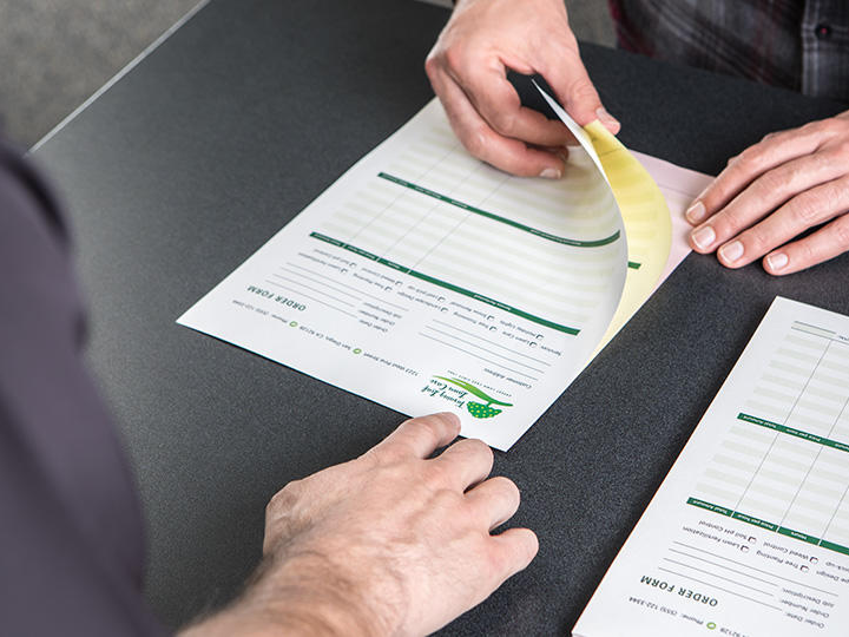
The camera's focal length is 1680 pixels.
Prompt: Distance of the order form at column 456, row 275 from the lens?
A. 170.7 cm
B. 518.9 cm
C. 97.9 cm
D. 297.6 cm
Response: C

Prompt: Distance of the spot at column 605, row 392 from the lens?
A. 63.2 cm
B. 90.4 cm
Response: B

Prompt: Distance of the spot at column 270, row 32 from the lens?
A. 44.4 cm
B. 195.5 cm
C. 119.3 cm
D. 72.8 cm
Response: C

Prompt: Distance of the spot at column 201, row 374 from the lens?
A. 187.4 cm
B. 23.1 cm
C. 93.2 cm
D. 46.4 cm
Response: C

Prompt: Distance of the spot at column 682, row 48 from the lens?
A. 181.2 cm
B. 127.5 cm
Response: B

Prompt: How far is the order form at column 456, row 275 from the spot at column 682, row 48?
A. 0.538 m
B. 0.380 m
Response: B

